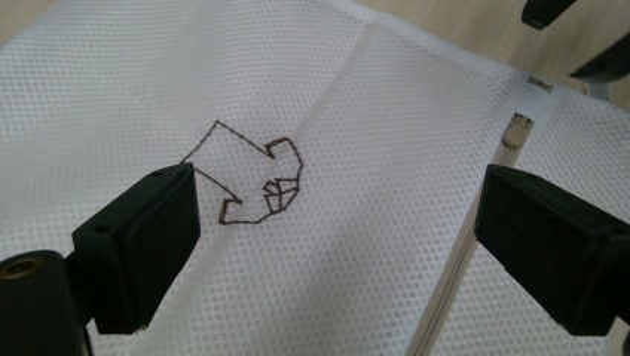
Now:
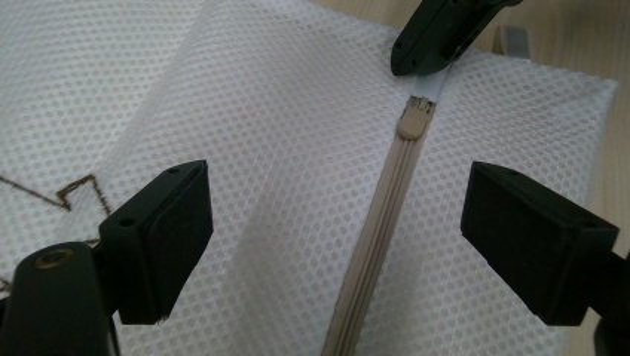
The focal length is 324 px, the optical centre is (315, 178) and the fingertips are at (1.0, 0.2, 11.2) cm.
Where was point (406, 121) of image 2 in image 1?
[510, 133]
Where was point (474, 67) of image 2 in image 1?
[565, 100]
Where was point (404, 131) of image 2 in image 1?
[508, 140]
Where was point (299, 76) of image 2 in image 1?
[428, 92]
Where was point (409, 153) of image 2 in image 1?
[510, 157]
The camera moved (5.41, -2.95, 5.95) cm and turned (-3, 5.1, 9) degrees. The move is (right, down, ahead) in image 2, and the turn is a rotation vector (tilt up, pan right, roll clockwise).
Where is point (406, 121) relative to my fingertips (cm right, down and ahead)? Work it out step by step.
Same point in image 1: (510, 133)
Lens distortion: small
With the camera's turn undone = (510, 133) rotated by (3, -5.1, -9) degrees = (464, 91)
Shift in x = 464 - 406 = 58 px
Pixels from centre = 464 - 315 = 149 px
Depth = (focal length · move right - pixels from centre · move ahead) / shift = (324 · 5.41 - 149 · 5.95) / 58 = (1752.84 - 886.55) / 58 = 866.29 / 58 = 14.9 cm
Right of the camera = (x - centre x) · depth / focal length = (406 - 315) · 14.9 / 324 = 4.2 cm
Down from the camera = (y - centre y) · depth / focal length = (121 - 178) · 14.9 / 324 = -2.6 cm
Offset = (right, down, depth) - fingertips = (4.2, -2.6, 14.9) - (1.0, 0.2, 11.2) = (3.2, -2.8, 3.7) cm
Would the fingertips close on that exact spot? no
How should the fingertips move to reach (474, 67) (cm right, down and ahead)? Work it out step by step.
Same point in image 1: (565, 100)
Lens distortion: small
With the camera's turn undone = (565, 100) rotated by (3, -5.1, -9) degrees = (510, 53)
Shift in x = 510 - 474 = 36 px
Pixels from centre = 510 - 315 = 195 px
Depth = (focal length · move right - pixels from centre · move ahead) / shift = (324 · 5.41 - 195 · 5.95) / 36 = (1752.84 - 1160.25) / 36 = 592.59 / 36 = 16.5 cm
Right of the camera ≈ 8.2 cm
Down from the camera ≈ -5.7 cm
Offset = (right, down, depth) - fingertips = (8.2, -5.7, 16.5) - (1.0, 0.2, 11.2) = (7.2, -5.9, 5.3) cm
Would the fingertips close on that exact spot? no
